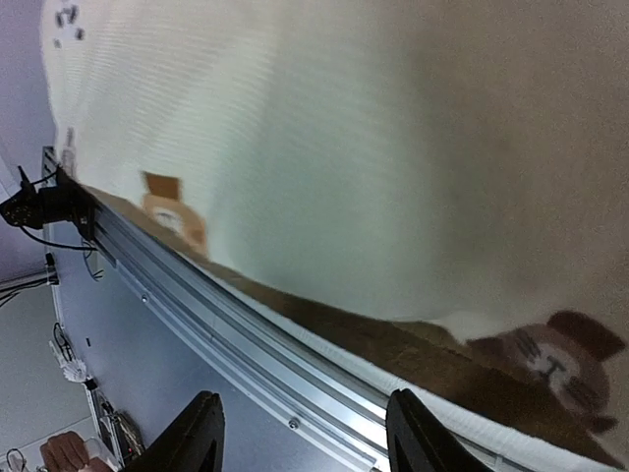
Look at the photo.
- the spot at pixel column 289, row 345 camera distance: 28.4 centimetres.
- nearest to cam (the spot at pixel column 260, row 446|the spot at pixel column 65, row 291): The spot at pixel column 260, row 446.
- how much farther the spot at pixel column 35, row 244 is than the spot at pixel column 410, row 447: 56.5 centimetres.
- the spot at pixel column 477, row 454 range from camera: 20.8 centimetres.
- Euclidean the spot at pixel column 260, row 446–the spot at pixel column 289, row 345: 15.9 centimetres.
